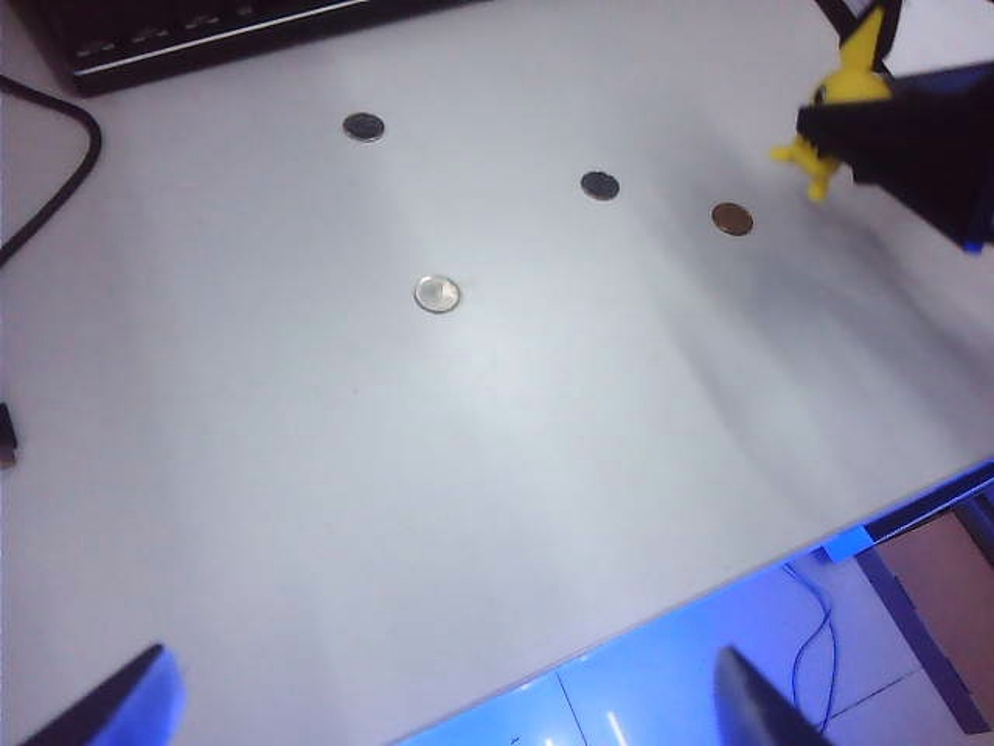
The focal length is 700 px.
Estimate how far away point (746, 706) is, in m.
0.082
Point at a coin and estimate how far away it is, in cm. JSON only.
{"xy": [730, 218], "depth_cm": 33.8}
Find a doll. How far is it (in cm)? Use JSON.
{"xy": [850, 86], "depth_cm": 27.5}
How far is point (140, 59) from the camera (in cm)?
31.0
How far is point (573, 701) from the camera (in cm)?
91.9
